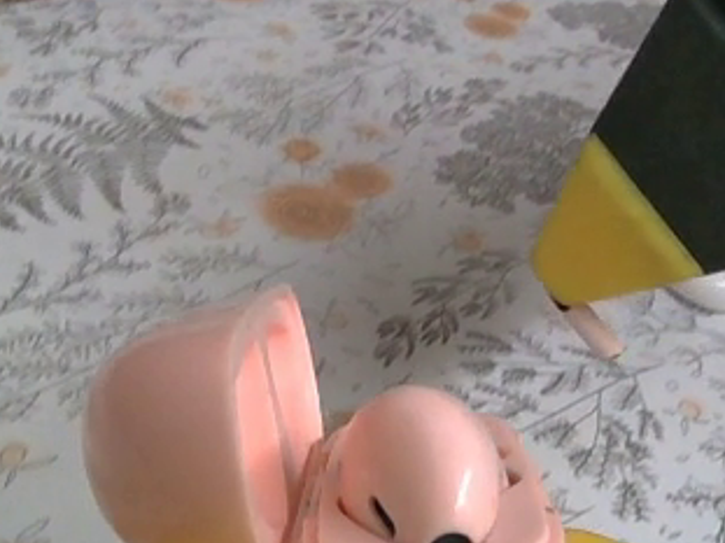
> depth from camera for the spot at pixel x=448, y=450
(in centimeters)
around 6.8 cm
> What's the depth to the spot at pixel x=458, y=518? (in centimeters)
around 6.5 cm
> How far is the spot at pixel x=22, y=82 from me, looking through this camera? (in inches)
around 19.6 in
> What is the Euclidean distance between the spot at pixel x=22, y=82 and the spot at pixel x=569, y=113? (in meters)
around 0.317 m
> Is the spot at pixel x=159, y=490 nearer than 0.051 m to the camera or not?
no
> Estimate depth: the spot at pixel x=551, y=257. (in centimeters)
around 19.6 cm
